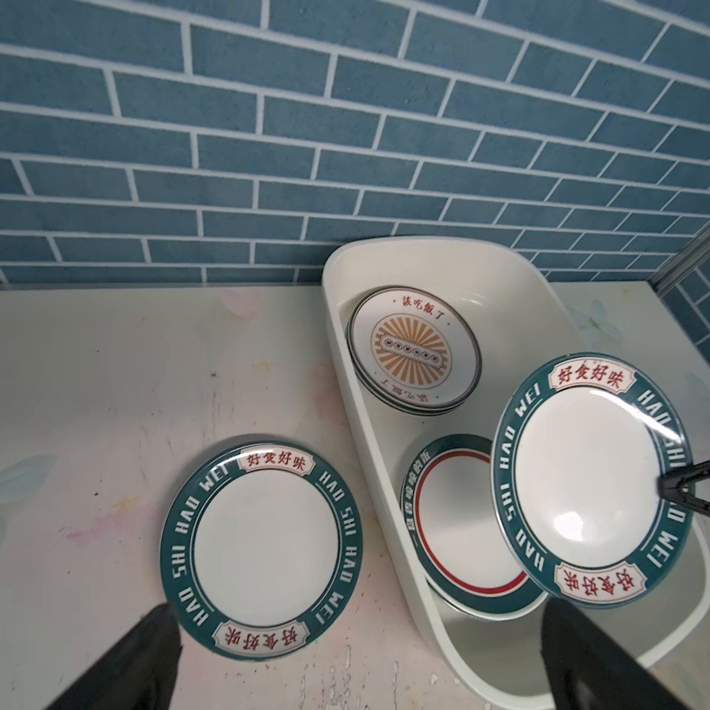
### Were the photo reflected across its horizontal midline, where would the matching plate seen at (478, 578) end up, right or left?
Right.

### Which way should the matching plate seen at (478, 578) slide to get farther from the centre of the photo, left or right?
Right.

